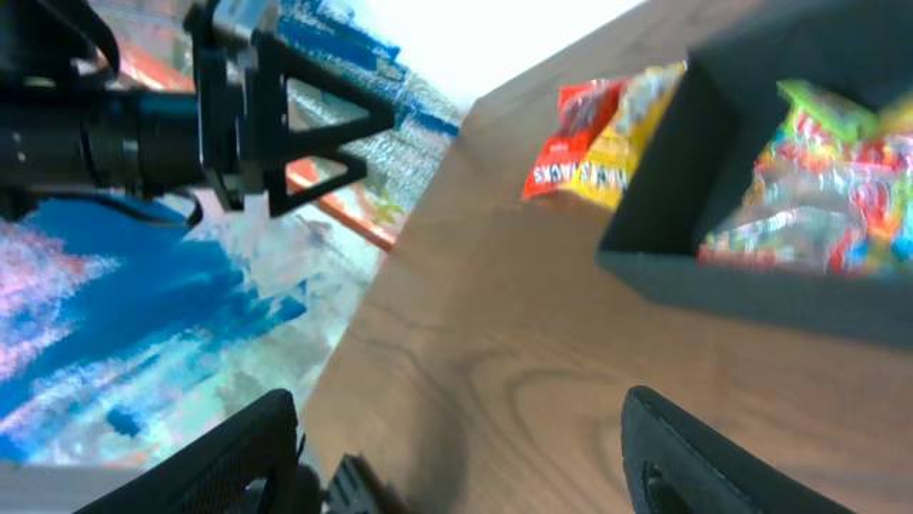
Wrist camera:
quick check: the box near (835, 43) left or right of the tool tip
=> Right
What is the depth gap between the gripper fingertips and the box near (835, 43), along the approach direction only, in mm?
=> 246 mm
